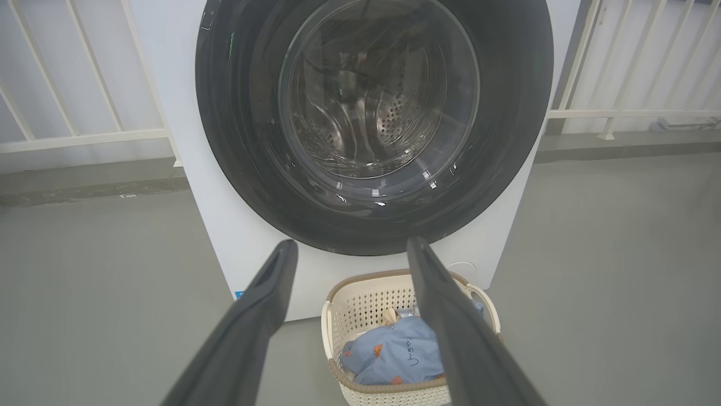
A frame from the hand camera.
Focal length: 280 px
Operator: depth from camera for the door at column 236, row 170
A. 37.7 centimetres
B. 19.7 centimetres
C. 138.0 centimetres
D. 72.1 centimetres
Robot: A
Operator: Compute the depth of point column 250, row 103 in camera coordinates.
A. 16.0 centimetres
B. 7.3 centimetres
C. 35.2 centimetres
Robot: C
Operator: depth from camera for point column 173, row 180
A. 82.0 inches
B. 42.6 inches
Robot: B
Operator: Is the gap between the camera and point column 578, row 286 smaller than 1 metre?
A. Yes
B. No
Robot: A
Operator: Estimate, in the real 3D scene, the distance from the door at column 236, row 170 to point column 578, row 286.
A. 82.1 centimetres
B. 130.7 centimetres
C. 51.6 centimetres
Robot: A
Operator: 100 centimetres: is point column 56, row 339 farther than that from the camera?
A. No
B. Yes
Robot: A
